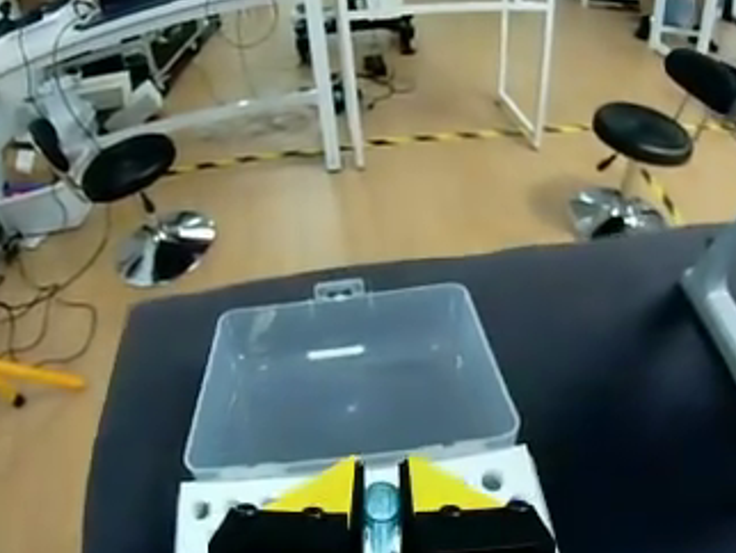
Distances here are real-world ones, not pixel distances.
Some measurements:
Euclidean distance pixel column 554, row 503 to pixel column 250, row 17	4.30 m
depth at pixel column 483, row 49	2.66 m
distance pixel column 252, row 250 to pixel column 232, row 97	1.36 m
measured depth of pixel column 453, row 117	2.04 m
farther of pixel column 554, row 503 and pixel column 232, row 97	pixel column 232, row 97
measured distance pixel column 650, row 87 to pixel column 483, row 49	1.02 m
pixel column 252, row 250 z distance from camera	1.53 m
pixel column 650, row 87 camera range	2.23 m
